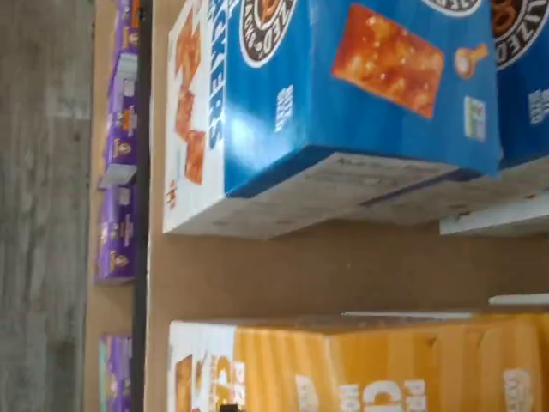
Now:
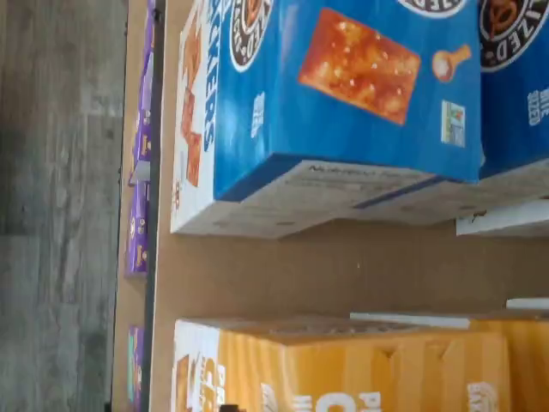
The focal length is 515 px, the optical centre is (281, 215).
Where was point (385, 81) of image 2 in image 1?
[413, 76]
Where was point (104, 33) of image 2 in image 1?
[70, 34]
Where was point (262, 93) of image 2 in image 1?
[289, 87]
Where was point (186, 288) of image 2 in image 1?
[179, 290]
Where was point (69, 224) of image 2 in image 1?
[35, 230]
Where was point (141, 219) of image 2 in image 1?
[115, 223]
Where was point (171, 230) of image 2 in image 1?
[164, 231]
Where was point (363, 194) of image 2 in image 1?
[376, 189]
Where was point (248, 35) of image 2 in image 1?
[264, 31]
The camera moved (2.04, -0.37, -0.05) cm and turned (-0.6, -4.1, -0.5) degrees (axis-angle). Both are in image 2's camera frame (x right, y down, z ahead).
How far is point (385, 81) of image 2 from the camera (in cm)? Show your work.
Same point in image 1: (413, 76)
Lens distortion: small
Without the rotation = (413, 76) rotated by (0.6, 4.1, 0.5) degrees = (455, 68)
Parallax in x = 455 − 385 = 70 px
Pixels from centre = 455 − 281 = 174 px
Depth = (focal length × move right − pixels from centre × move ahead) ÷ parallax = (515 × 2.04 − 174 × (-0.05)) ÷ 70 = (1050.6 − (-8.7)) ÷ 70 = 1059.3 ÷ 70 = 15.1 cm
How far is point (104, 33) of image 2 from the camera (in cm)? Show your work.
Same point in image 1: (70, 34)
Lens distortion: small
Without the rotation = (70, 34) rotated by (0.6, 4.1, 0.5) degrees = (113, 31)
Parallax in x = 113 − 104 = 9 px, too small to triangulate
Estimated depth ≈ 107.0 cm
